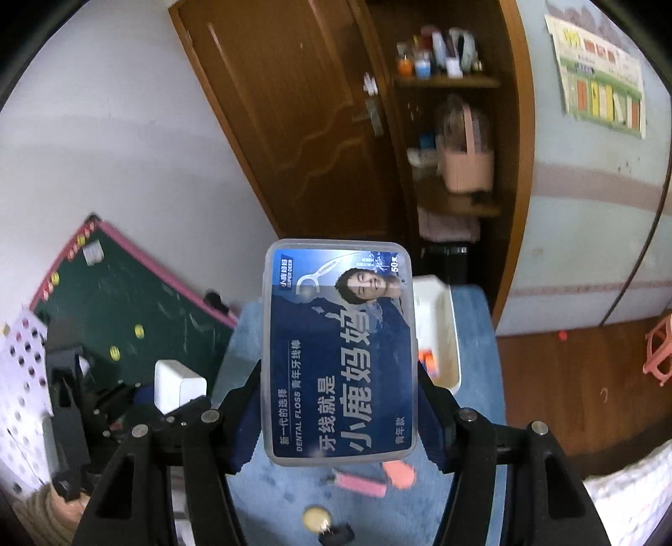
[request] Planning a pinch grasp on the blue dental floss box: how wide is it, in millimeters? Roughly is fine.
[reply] About 57 mm
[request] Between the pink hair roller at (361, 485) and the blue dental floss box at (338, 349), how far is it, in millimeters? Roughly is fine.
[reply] About 398 mm
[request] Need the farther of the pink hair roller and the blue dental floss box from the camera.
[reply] The pink hair roller
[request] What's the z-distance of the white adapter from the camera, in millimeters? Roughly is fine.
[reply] About 178 mm
